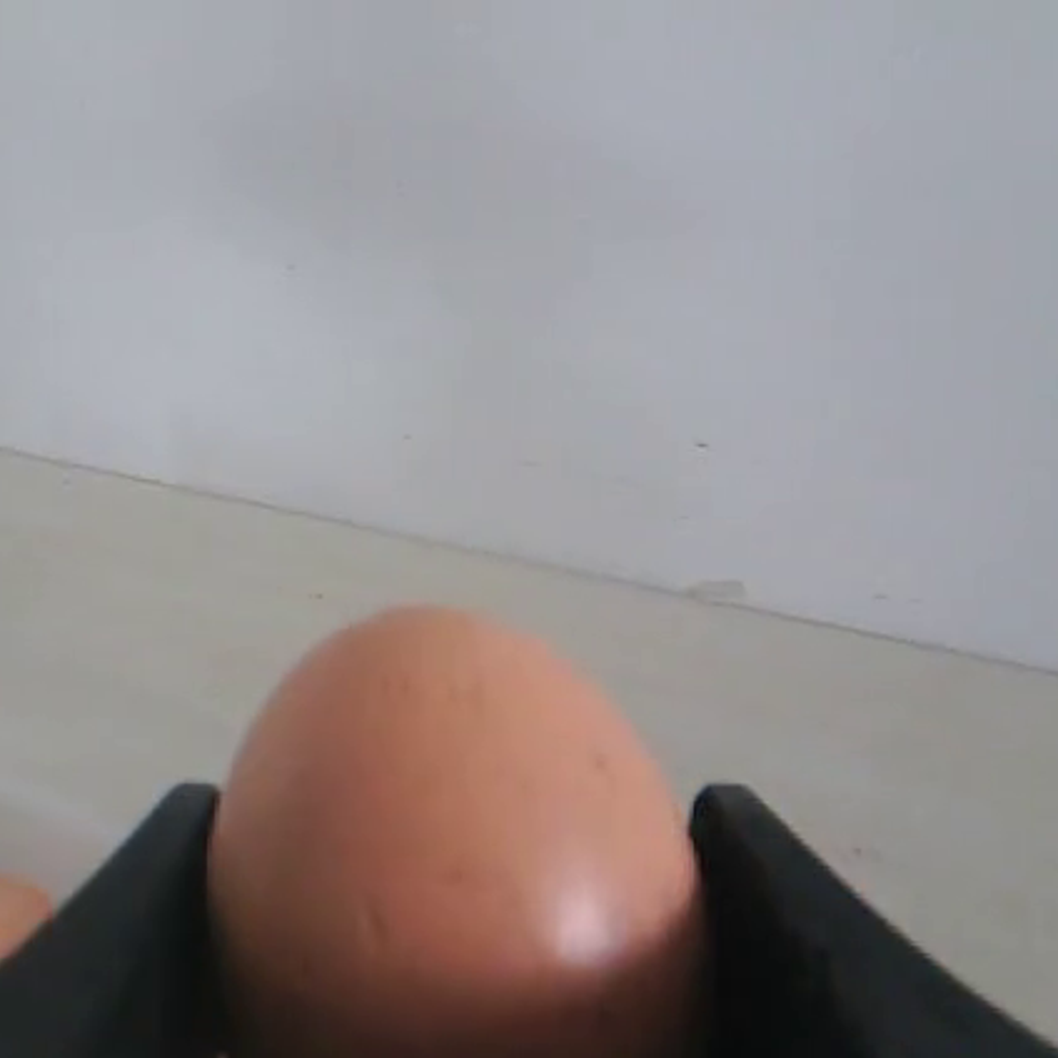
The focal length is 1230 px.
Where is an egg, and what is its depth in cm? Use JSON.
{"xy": [457, 929], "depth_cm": 8.4}
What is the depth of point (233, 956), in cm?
9.4
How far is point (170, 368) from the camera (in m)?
0.528
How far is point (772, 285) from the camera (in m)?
0.408
